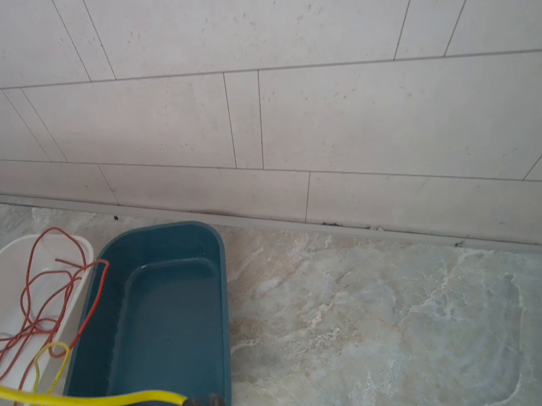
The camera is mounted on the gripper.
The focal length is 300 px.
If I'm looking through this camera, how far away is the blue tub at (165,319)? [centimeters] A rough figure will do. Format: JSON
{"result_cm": 34}
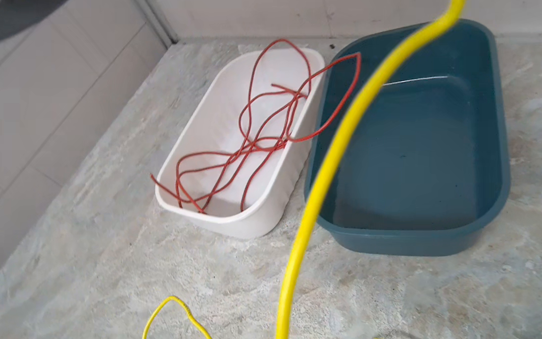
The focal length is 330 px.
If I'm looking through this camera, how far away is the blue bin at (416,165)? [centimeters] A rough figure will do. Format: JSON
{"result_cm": 36}
